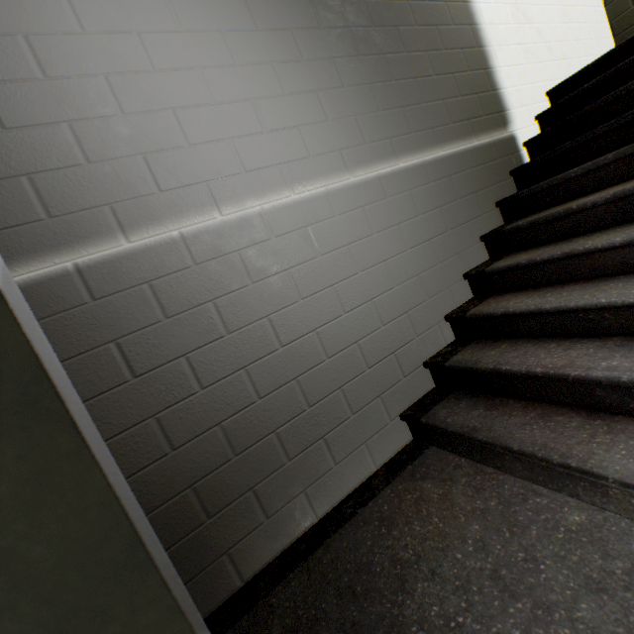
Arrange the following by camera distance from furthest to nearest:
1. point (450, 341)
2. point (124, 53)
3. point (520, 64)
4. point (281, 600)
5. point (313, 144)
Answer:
point (520, 64) > point (450, 341) > point (313, 144) > point (124, 53) > point (281, 600)

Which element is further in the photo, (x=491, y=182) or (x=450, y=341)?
(x=491, y=182)

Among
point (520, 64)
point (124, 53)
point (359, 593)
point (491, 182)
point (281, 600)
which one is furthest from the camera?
point (520, 64)

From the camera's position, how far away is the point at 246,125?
1540mm

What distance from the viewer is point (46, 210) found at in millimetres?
1167

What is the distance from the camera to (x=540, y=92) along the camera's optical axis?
278cm

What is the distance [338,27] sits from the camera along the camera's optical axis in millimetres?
1838

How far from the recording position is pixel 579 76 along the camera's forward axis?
103 inches

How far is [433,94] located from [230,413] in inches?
94.1

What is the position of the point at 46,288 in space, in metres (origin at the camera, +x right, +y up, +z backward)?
(-0.98, 0.10, -1.15)

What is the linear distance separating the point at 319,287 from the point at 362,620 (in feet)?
4.29

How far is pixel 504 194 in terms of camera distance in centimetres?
243

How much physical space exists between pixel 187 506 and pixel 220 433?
1.00 ft

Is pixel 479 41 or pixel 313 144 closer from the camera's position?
pixel 313 144

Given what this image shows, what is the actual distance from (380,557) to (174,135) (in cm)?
194

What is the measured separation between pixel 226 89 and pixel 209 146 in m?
0.31

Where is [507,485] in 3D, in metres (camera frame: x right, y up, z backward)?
(0.78, -0.69, -1.29)

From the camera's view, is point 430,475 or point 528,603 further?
point 430,475

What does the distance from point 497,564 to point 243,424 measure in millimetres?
1051

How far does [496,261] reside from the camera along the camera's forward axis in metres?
2.09

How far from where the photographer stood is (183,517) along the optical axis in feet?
4.23

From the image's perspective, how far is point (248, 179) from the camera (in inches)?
60.0

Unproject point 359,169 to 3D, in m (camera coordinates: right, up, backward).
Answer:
(0.24, 0.85, -1.83)
